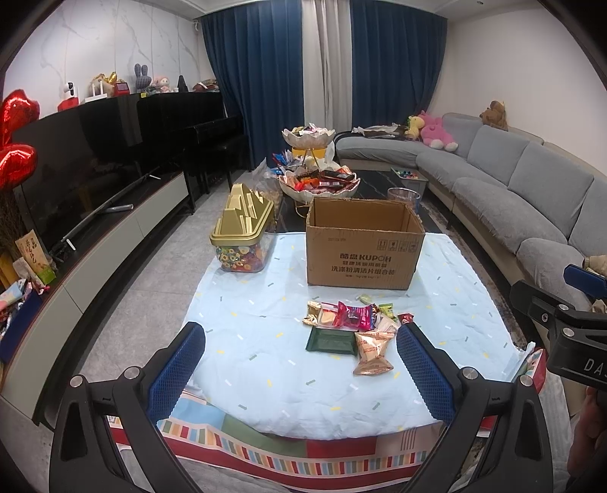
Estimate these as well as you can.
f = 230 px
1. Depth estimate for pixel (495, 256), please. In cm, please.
91.3
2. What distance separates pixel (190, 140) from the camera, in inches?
59.3
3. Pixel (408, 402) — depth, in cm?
28.9
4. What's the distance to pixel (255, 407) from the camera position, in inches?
11.9
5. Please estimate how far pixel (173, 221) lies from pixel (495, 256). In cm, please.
224.7
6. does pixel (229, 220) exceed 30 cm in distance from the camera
yep
